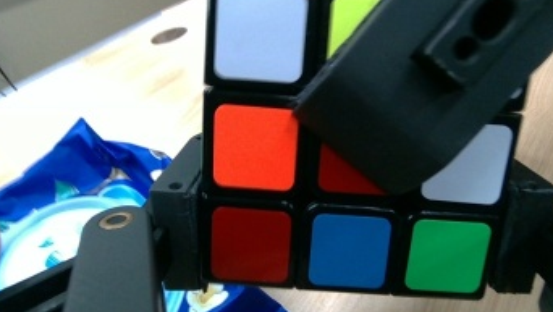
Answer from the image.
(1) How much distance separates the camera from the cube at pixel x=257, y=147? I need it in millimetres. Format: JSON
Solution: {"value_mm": 68}
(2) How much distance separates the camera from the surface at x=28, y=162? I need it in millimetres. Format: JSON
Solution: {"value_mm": 304}
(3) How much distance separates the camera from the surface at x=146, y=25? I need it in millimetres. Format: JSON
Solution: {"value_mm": 508}
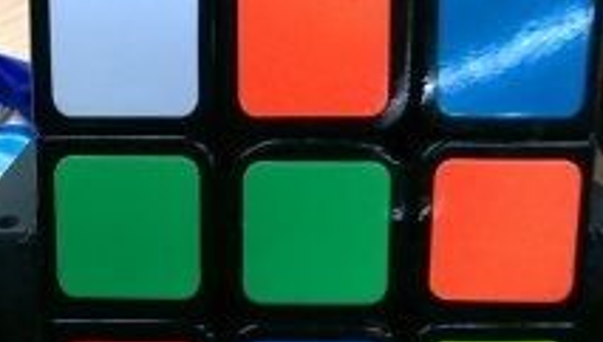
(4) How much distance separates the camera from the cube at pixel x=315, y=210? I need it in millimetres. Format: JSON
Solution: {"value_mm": 71}
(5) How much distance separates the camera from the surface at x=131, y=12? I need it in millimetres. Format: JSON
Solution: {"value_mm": 66}
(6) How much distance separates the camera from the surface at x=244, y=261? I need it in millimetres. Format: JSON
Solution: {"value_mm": 71}
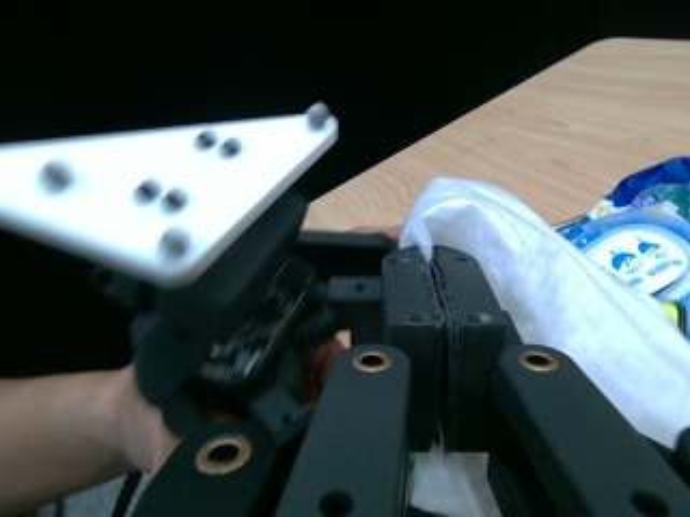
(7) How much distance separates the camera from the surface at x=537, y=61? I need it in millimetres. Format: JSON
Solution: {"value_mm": 1250}
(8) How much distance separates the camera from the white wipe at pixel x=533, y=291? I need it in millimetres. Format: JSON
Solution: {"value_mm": 105}
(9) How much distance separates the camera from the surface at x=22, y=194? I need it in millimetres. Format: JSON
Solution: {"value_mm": 101}
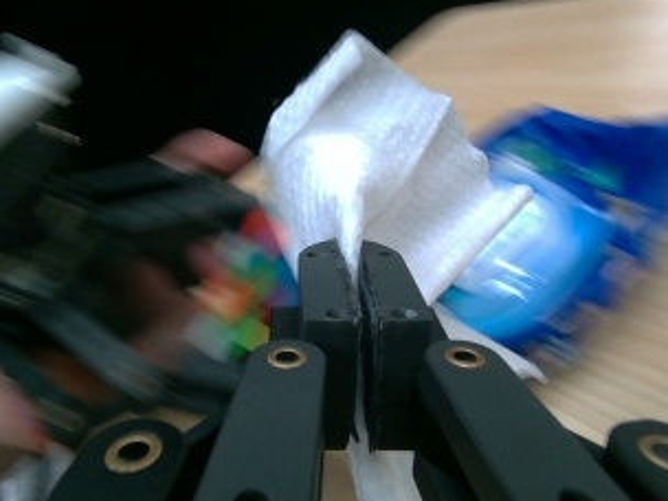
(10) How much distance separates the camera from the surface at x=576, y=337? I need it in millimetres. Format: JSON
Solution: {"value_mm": 199}
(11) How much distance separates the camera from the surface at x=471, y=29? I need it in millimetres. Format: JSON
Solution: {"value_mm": 532}
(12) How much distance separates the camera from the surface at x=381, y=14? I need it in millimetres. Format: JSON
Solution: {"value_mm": 1194}
